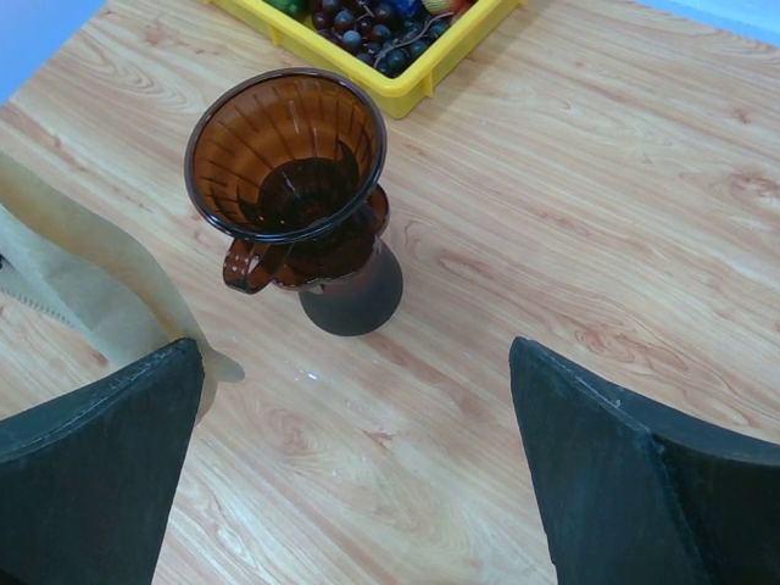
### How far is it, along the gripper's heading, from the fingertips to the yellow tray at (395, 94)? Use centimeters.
About 34.6 cm

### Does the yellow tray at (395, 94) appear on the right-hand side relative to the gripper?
Yes

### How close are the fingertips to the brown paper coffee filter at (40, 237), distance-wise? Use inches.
About 3.2 in

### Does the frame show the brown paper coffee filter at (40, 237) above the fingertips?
Yes

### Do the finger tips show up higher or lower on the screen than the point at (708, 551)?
Higher

